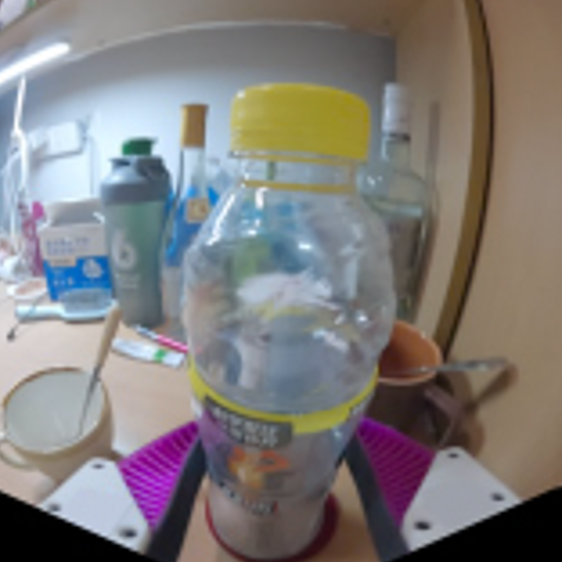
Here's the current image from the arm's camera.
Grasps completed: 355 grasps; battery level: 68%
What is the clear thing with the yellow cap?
A plastic bottle.
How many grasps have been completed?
355 grasps
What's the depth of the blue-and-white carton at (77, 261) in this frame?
The blue-and-white carton at (77, 261) sits about 432 mm away.
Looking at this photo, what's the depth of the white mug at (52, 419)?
About 179 mm.
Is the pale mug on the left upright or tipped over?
It is standing upright.
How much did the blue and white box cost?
Can't tell from the photo.
